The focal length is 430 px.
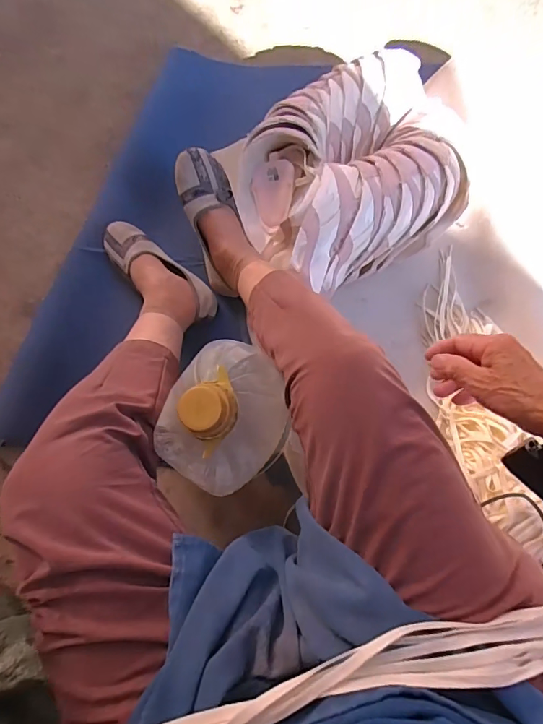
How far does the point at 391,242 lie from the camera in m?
0.647

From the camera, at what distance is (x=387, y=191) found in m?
0.613

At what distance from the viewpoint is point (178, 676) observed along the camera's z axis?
32.0cm

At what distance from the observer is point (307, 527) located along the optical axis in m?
0.409

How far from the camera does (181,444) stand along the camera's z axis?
0.445m

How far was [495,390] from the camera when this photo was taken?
1.152 ft

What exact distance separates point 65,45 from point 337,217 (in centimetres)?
76.1

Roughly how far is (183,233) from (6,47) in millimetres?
611

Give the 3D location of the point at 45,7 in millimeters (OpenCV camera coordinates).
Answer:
(-496, -777, 936)

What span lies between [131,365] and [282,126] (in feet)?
1.498

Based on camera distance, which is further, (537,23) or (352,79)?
(537,23)

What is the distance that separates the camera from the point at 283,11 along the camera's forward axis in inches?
35.88

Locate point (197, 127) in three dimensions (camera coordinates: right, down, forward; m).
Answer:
(-0.141, -0.446, 0.813)

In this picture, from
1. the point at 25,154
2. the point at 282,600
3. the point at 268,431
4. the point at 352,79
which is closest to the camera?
the point at 282,600

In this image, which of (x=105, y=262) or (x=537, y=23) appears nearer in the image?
(x=105, y=262)

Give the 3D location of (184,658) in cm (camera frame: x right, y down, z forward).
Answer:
(-6.6, 22.6, 32.5)

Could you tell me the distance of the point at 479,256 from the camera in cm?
73.5

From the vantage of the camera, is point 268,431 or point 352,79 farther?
point 352,79

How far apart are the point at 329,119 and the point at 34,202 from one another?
546 millimetres

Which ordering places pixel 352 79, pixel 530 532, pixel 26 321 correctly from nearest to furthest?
pixel 530 532, pixel 352 79, pixel 26 321

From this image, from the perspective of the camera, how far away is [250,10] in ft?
2.989

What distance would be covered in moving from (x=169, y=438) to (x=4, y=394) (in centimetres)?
41.6

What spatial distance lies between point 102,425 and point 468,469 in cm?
50.5
